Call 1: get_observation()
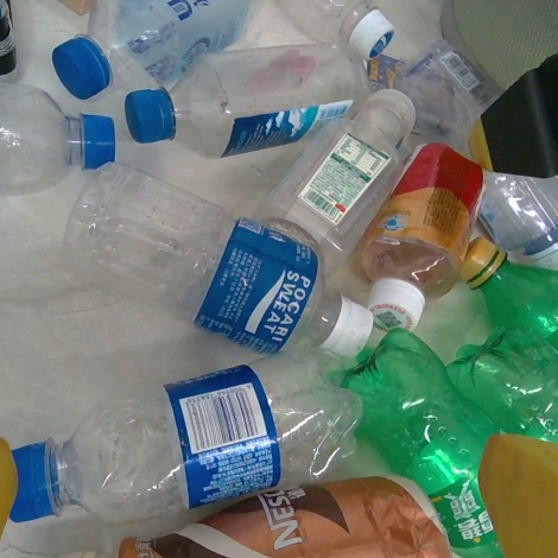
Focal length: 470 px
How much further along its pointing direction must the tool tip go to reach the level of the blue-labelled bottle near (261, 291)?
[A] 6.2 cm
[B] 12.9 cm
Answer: B
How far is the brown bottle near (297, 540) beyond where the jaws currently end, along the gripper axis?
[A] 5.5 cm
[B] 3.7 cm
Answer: A
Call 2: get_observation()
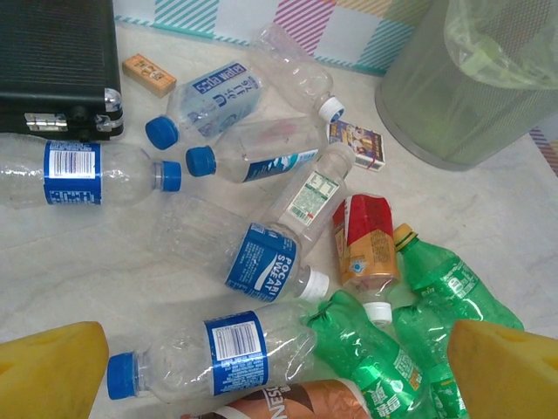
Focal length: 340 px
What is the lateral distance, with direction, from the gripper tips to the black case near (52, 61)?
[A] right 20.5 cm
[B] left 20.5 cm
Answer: B
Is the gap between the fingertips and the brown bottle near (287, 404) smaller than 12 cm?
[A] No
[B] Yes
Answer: A
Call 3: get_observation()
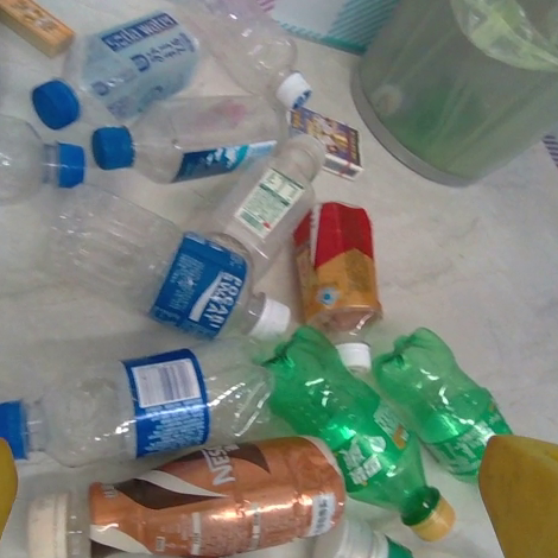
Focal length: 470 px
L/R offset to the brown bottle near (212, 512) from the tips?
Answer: Left 1.5 cm.
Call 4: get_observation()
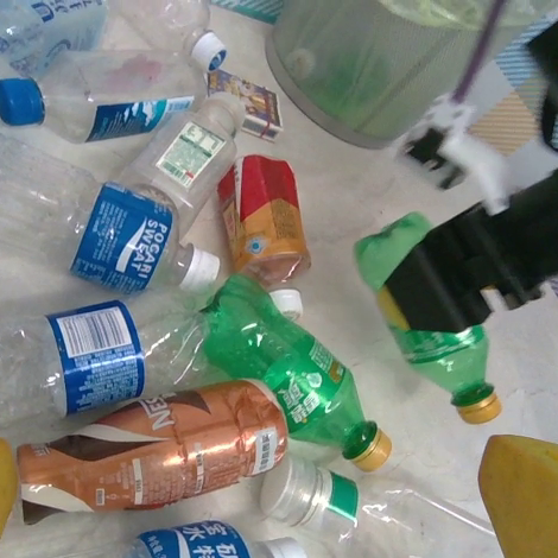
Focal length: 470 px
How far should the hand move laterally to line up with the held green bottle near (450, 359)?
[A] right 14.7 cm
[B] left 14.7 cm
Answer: A
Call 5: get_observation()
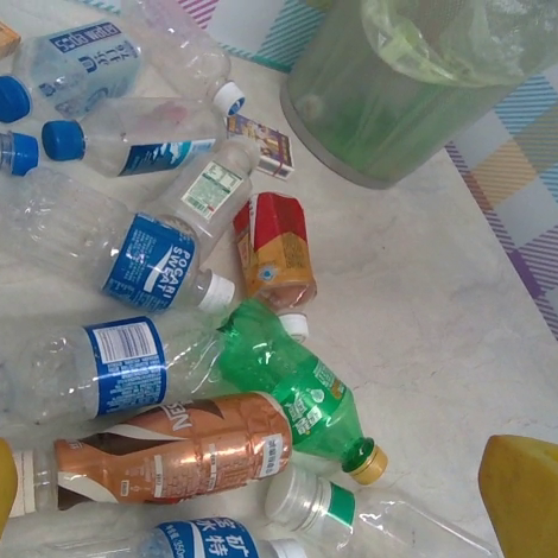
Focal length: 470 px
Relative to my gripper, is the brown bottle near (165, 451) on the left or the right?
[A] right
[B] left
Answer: B
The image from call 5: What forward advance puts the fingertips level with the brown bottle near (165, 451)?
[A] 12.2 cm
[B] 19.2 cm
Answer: A
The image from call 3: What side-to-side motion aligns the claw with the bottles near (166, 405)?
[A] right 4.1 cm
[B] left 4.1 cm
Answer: B
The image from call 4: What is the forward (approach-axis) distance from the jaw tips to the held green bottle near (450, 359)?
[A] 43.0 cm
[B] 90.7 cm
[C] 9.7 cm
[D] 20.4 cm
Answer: D
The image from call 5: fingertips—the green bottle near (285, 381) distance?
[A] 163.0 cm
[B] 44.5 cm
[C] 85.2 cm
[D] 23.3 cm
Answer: D
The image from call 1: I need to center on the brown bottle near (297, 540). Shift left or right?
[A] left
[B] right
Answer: B
